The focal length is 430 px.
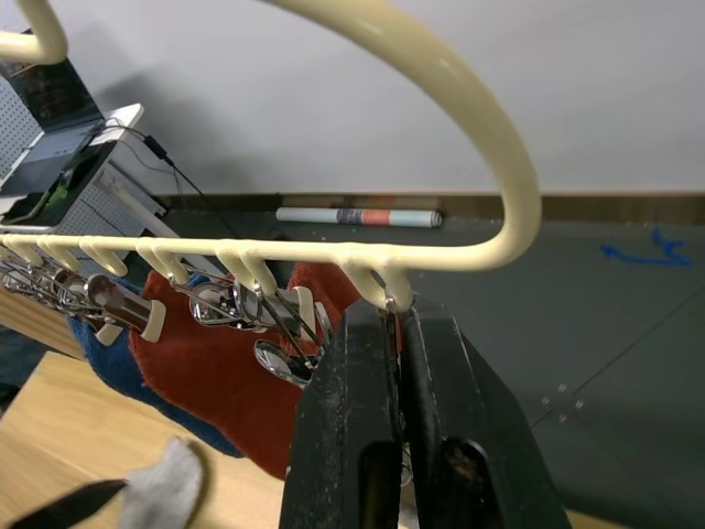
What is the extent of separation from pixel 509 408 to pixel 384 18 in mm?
60

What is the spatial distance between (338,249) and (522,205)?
0.035 m

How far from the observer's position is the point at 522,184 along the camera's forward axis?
7.0cm

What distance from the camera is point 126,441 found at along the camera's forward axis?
1.371 feet

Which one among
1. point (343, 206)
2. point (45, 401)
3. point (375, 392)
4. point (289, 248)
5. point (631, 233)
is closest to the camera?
point (375, 392)

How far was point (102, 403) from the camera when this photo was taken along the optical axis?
46.3 cm

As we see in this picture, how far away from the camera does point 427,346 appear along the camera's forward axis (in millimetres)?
72

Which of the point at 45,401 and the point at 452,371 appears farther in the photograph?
the point at 45,401

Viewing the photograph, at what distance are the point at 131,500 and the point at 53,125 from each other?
1.182 metres

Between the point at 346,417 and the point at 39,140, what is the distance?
1.496 m

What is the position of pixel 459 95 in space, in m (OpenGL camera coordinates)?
(0.016, 0.025, -0.065)

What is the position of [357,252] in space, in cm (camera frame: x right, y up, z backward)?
(0.1, 0.2, -8.2)

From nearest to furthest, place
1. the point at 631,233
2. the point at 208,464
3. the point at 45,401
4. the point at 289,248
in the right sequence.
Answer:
the point at 289,248 < the point at 208,464 < the point at 45,401 < the point at 631,233

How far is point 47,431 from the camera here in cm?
47.6

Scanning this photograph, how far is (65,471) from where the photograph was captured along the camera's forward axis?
1.409 ft

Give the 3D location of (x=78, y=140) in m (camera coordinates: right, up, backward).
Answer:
(-0.692, 0.307, -1.063)

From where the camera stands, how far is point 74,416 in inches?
18.55

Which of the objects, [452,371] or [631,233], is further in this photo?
[631,233]

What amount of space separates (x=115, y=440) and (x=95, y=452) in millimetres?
26

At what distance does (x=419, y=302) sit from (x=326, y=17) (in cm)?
5.2

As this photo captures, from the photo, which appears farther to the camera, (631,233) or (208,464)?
(631,233)

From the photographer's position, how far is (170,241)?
0.323 ft

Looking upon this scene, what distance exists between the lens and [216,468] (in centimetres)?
36.0
